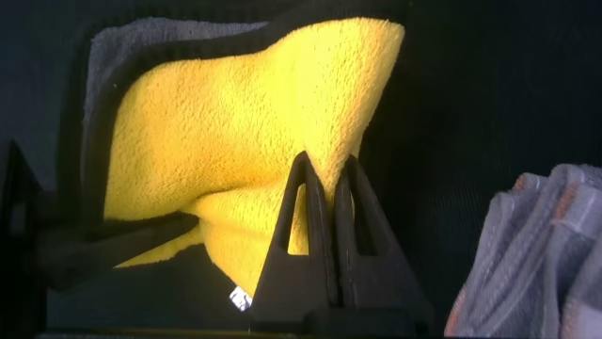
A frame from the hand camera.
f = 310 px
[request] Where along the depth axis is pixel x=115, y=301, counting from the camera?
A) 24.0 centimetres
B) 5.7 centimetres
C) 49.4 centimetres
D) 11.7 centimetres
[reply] A) 24.0 centimetres
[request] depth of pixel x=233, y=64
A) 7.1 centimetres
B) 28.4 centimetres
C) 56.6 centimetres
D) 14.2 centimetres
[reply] D) 14.2 centimetres
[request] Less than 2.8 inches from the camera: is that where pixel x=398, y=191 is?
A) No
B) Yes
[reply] A) No
